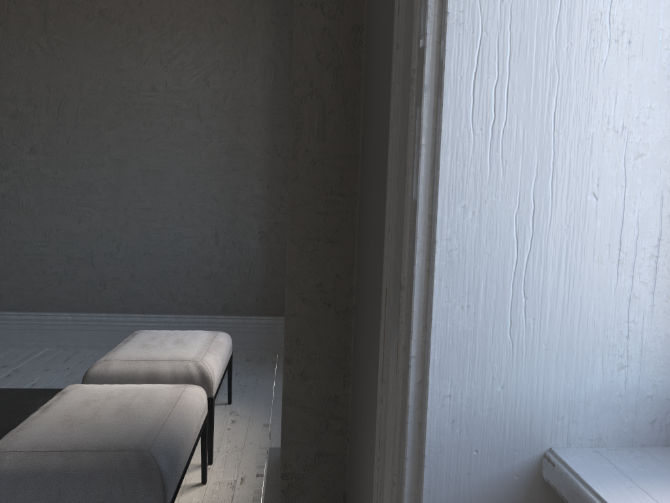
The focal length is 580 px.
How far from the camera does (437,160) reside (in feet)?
2.40

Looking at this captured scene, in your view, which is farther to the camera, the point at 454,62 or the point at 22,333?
the point at 22,333

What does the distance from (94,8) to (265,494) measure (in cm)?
397

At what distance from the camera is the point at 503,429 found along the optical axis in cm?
77

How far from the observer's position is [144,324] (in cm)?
454

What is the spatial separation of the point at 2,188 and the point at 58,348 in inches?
50.6

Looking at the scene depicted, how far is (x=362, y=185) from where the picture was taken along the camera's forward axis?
5.12 ft

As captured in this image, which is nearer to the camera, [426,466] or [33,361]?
[426,466]

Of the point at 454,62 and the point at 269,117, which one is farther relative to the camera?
the point at 269,117

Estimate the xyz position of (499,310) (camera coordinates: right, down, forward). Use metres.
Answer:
(0.18, 0.08, 0.75)

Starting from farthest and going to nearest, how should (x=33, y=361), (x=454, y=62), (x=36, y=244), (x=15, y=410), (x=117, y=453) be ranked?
1. (x=36, y=244)
2. (x=33, y=361)
3. (x=15, y=410)
4. (x=117, y=453)
5. (x=454, y=62)

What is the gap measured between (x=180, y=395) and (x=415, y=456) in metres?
1.67

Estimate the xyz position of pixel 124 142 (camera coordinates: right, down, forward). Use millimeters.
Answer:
(-1806, -836, 4446)

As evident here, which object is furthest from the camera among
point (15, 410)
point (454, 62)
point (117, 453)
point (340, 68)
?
point (15, 410)

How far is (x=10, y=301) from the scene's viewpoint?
175 inches

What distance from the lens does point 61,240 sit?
14.6ft

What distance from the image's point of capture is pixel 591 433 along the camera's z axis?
782 mm

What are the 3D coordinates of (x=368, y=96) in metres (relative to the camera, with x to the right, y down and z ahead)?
(0.02, -0.40, 1.49)

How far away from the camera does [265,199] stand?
181 inches

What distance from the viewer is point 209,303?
462 centimetres

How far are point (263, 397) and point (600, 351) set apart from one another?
10.1ft

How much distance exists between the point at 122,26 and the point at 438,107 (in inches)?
172

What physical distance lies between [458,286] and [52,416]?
1.73 metres
